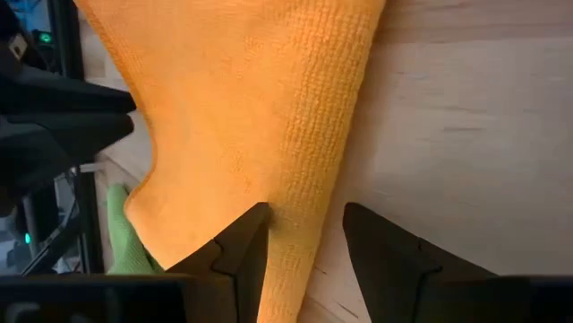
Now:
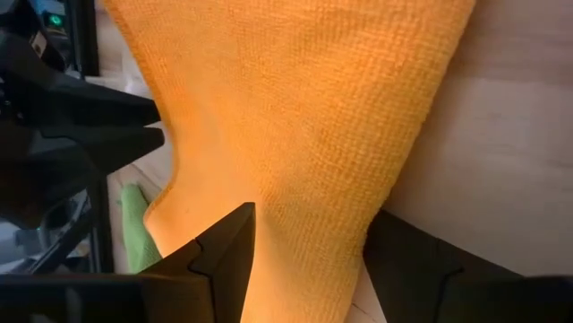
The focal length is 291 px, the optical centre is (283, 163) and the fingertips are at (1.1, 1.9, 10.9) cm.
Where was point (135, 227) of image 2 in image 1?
[119, 222]
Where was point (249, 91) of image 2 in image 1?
[211, 76]
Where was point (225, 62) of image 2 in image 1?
[189, 50]
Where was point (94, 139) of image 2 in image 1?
[62, 125]
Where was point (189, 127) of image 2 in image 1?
[163, 117]
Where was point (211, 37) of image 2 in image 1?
[175, 28]
